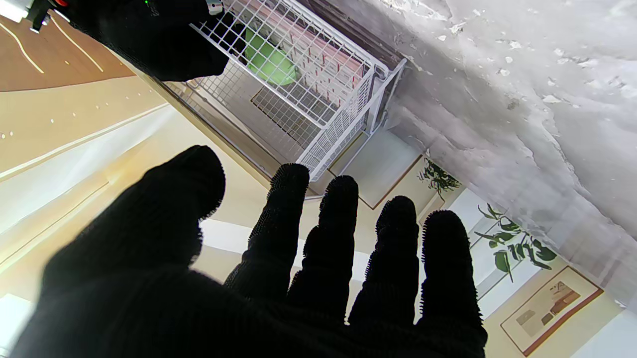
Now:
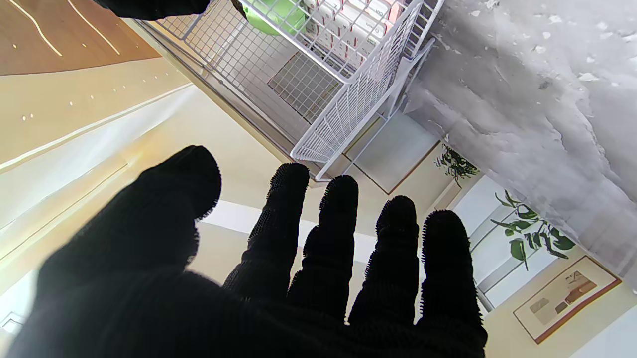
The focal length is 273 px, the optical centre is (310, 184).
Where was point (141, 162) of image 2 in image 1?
[122, 180]
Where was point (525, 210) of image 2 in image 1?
[507, 221]
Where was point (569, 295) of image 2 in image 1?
[554, 305]
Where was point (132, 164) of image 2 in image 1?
[113, 182]
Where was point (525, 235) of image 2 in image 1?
[509, 247]
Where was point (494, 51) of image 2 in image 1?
[463, 73]
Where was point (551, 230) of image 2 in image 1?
[533, 242]
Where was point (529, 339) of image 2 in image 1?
[517, 352]
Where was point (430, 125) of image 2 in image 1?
[411, 140]
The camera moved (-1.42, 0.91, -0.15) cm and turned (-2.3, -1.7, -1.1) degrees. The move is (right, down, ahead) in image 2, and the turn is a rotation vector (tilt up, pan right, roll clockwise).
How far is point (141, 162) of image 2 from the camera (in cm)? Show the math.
In image 1: (122, 180)
Lens distortion: small
Corrected for the turn = (122, 180) rotated by (2.3, 1.7, 1.1) degrees = (134, 166)
Disparity in x = 134 - 141 = -7 px, too small to triangulate
Depth by eye: about 61.4 cm
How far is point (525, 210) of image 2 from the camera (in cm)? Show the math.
In image 1: (507, 221)
Lens distortion: small
Corrected for the turn = (507, 221) rotated by (2.3, 1.7, 1.1) degrees = (518, 215)
Disparity in x = 518 - 525 = -7 px, too small to triangulate
Depth by eye: about 49.1 cm
